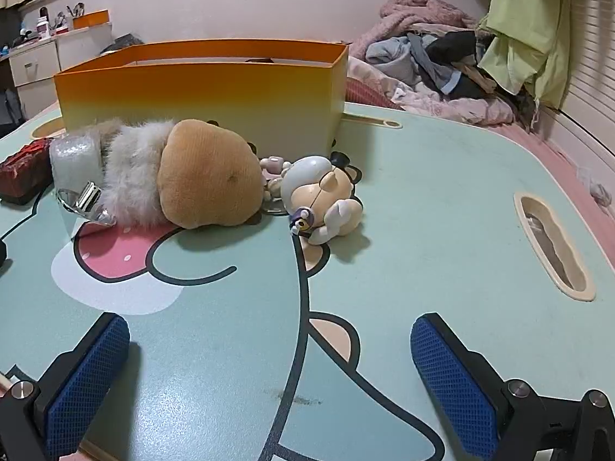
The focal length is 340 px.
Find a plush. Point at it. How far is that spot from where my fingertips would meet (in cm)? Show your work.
Where the fingertips would meet: pixel (272, 317), depth ≈ 12.9 cm
Plush: pixel (210, 179), depth ≈ 16.5 cm
Ahead = object depth − fingertip depth = 16.5 − 12.9 = 3.6 cm
Right of the fingertips ≈ -3.0 cm
Down from the fingertips ≈ -5.9 cm
Total distance = √(ahead² + right² + down²) = √(3.6² + (-3.0)² + (-5.9)²) = 7.5 cm
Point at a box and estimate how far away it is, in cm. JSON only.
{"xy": [280, 93], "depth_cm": 20.8}
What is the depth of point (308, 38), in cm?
119.5
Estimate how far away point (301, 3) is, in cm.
111.2
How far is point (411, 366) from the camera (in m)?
0.11
